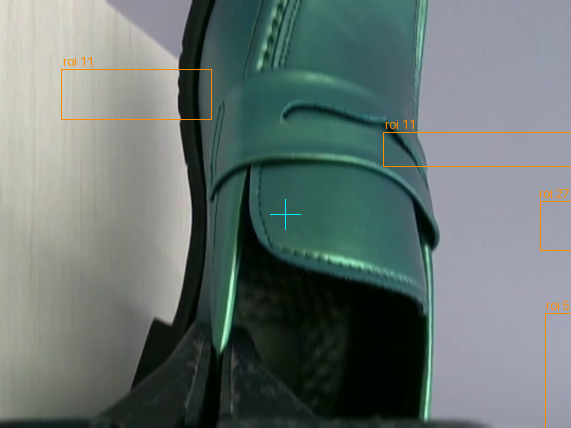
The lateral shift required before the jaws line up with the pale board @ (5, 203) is 75 mm to the left.
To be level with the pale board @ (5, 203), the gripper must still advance 43 mm.
